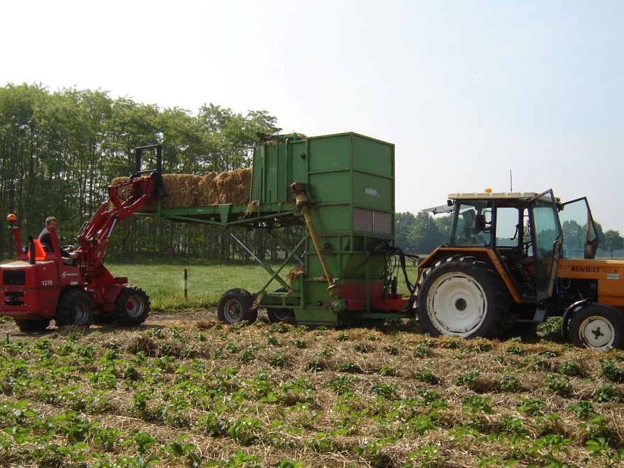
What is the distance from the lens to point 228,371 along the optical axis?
25.3 ft

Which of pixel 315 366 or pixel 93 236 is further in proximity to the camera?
pixel 93 236

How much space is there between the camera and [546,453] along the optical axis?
4.72 m

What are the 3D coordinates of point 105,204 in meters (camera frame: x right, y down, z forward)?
(-4.59, -0.65, 14.35)

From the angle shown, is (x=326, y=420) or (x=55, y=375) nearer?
(x=326, y=420)

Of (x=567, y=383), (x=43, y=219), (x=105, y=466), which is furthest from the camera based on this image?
(x=43, y=219)

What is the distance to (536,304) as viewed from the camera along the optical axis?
1105 centimetres

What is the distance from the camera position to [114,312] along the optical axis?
47.0 feet

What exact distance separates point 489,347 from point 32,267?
8.85 metres

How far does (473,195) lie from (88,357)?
22.1ft

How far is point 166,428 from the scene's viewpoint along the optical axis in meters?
5.60

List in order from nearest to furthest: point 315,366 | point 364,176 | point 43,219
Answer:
point 315,366, point 364,176, point 43,219

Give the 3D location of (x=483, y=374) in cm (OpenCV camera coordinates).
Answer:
(198, 162, 746)

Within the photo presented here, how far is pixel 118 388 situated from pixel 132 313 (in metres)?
7.89

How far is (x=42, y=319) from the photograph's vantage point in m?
13.3

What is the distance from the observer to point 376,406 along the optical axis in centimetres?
606

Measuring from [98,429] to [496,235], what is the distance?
301 inches

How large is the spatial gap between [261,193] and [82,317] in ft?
15.0

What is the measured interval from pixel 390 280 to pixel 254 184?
350 cm

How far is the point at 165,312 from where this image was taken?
58.8 ft

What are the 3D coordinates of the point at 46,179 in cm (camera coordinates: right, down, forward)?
(-2065, -421, 5037)

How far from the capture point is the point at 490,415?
5.74 m

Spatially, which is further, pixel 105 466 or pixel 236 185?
pixel 236 185
